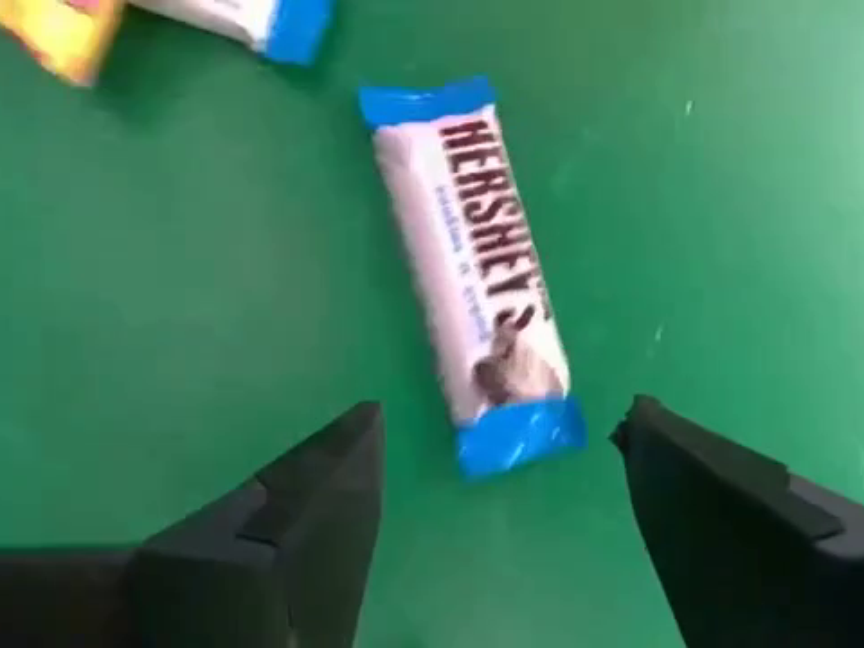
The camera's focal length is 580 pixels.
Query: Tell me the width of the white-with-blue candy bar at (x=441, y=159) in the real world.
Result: The breadth of the white-with-blue candy bar at (x=441, y=159) is about 2.8 centimetres.
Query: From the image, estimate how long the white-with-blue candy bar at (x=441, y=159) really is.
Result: In the real world, the longest dimension of the white-with-blue candy bar at (x=441, y=159) is about 8.9 centimetres.
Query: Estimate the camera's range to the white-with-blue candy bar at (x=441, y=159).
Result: From the viewpoint of this photo, the white-with-blue candy bar at (x=441, y=159) is 13.1 centimetres away.
